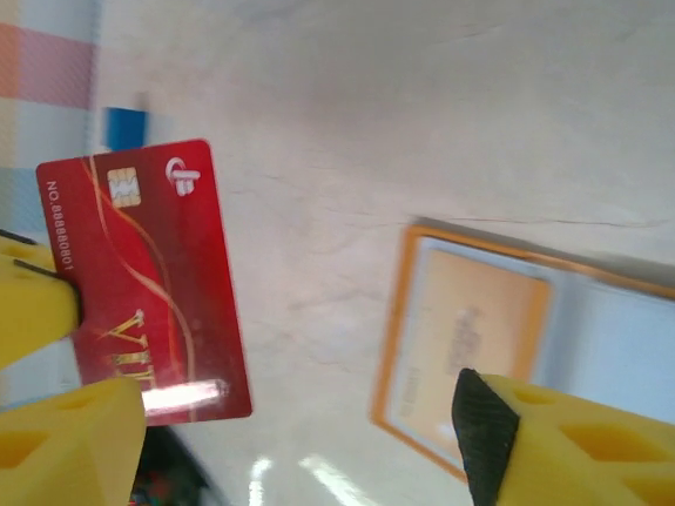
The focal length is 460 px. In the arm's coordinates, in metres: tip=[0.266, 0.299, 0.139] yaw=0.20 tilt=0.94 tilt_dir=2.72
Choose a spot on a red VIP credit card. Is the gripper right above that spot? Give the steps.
Red VIP credit card: at (133, 215)
Where the gripper would land: (538, 323)
Offset right in the picture ~ -0.062 m
Offset up in the picture ~ 0.040 m
Picture right, in the arm's axes = (cos(yaw), sin(yaw)) = (cos(0.20), sin(0.20)) = (0.980, 0.199)
Picture up, in the arm's axes = (-sin(yaw), cos(yaw)) = (-0.199, 0.980)
Move = offset right * picture right + offset up * picture up = -0.062 * (0.980, 0.199) + 0.040 * (-0.199, 0.980) = (-0.069, 0.027) m
Target = tip + move = (0.266, 0.299) + (-0.069, 0.027) = (0.197, 0.326) m
Distance to move = sqrt((-0.069)**2 + 0.027**2) = 0.074 m
Lined up (within 0.02 m)? 0.074 >= 0.02, so no
